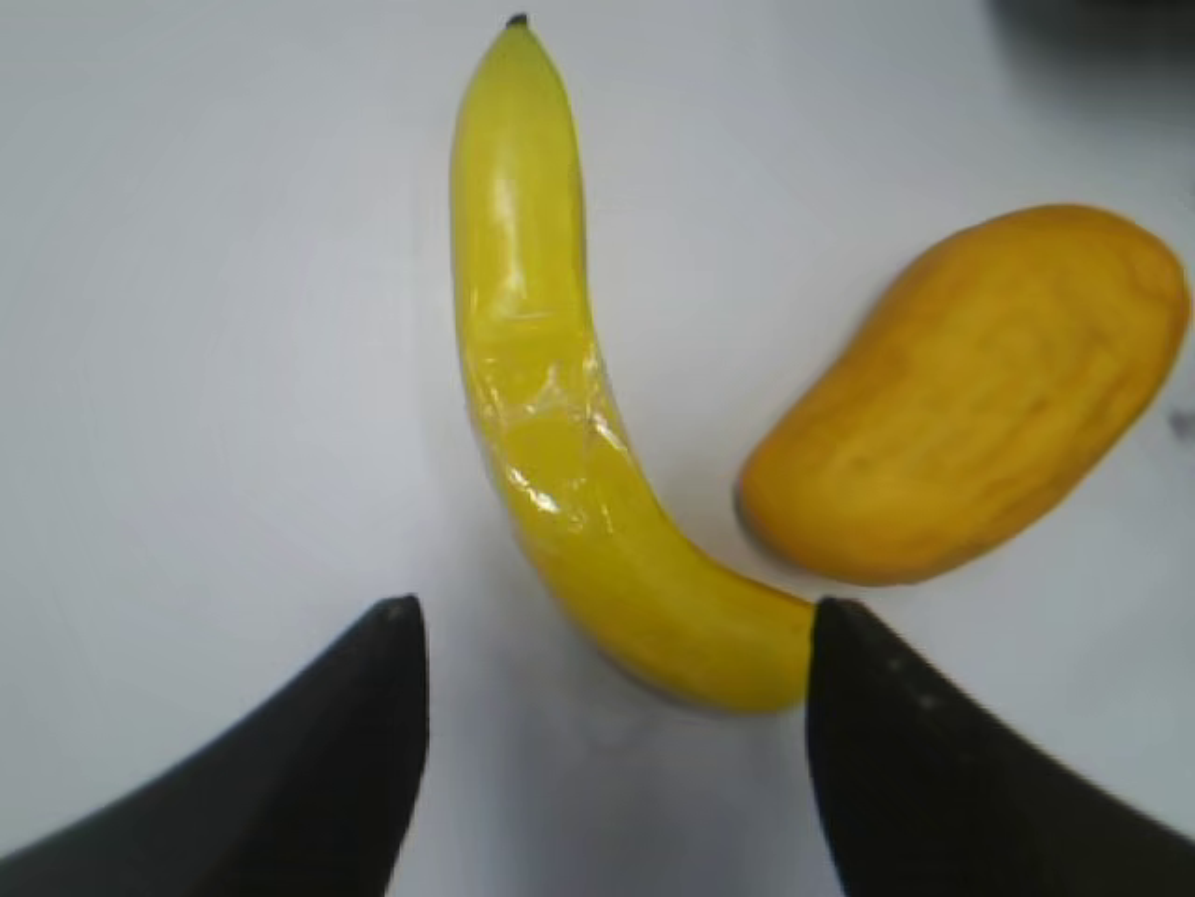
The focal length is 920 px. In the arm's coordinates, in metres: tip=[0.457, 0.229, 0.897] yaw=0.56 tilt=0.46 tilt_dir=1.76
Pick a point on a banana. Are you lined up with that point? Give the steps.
Banana: at (583, 490)
Going straight down, the gripper lands at: (526, 567)
Offset right in the image ≈ 0.014 m
Offset up in the image ≈ 0.020 m
Image right, in the arm's axes = (cos(yaw), sin(yaw)) = (cos(0.56), sin(0.56)) = (0.847, 0.531)
Image up, in the arm's axes = (-sin(yaw), cos(yaw)) = (-0.531, 0.847)
Move = offset right · image right + offset up · image up = 0.014 · (0.847, 0.531) + 0.020 · (-0.531, 0.847) = (0.001, 0.024) m
New position = tip + move = (0.457, 0.229) + (0.001, 0.024) = (0.458, 0.253) m
Distance to move = √(0.001² + 0.024²) = 0.024 m
Lined up (within 0.02 m)? 0.024 ≥ 0.02, so no
